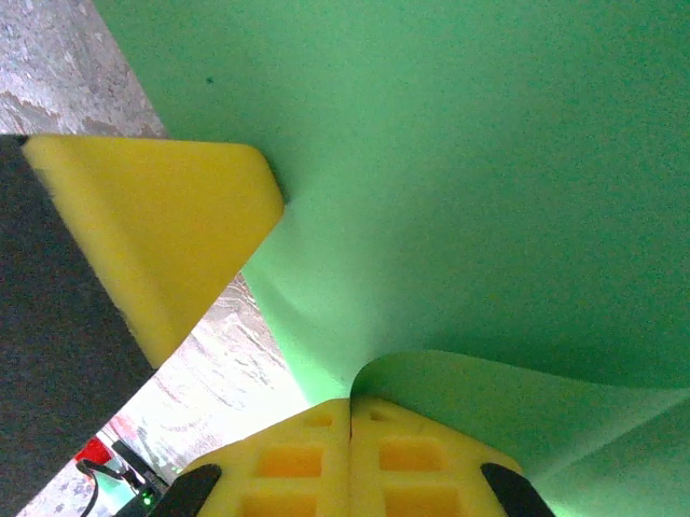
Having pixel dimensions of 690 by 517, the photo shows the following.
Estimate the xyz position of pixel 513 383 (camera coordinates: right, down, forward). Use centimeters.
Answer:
(2.7, 2.0, 6.6)

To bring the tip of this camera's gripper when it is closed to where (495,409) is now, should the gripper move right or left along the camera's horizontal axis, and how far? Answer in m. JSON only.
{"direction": "right", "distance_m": 0.024}

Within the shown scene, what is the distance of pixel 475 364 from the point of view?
0.229 ft

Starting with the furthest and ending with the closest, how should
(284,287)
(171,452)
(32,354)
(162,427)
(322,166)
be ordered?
(171,452)
(162,427)
(284,287)
(322,166)
(32,354)

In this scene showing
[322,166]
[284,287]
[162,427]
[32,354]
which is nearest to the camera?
[32,354]

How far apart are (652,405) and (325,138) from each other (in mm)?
63

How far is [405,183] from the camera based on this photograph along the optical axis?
6.7cm

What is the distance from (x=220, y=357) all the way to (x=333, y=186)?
9.8 centimetres

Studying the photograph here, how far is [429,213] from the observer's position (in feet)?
0.218

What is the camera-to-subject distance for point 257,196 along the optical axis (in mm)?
79

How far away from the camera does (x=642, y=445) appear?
0.202 ft

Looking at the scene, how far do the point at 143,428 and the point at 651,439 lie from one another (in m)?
0.347

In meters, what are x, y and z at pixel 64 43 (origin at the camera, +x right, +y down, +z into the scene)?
(-0.079, -0.060, 0.116)

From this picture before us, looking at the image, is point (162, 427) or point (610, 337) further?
point (162, 427)

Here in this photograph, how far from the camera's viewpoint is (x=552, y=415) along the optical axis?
65mm

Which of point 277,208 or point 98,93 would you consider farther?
point 98,93

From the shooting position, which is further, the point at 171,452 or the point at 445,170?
the point at 171,452

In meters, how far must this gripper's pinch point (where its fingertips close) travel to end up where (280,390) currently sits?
0.045

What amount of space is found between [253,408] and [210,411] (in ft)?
0.159

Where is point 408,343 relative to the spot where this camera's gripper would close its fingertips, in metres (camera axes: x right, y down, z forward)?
(0.011, -0.019, -0.009)

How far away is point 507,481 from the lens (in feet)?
0.190

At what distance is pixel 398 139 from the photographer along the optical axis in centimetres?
6.4

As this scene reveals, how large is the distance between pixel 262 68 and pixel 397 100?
2.8cm

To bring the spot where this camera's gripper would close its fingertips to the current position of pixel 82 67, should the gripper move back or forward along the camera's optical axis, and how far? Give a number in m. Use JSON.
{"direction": "forward", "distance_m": 0.022}

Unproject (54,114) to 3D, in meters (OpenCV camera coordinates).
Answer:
(-0.101, -0.050, 0.144)

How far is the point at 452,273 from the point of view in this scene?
0.227 ft

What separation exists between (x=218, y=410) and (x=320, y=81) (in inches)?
6.23
